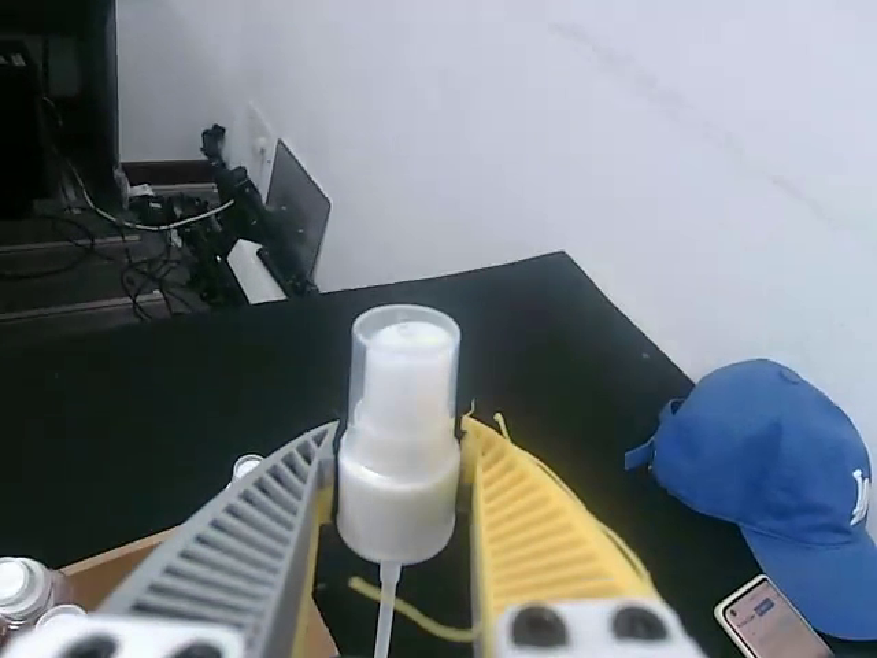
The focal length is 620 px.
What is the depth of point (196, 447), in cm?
48.6
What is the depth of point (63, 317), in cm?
160.0
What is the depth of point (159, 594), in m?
0.081
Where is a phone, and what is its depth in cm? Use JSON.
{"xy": [768, 618], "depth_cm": 50.0}
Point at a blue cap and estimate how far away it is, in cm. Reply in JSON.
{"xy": [768, 468], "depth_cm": 51.9}
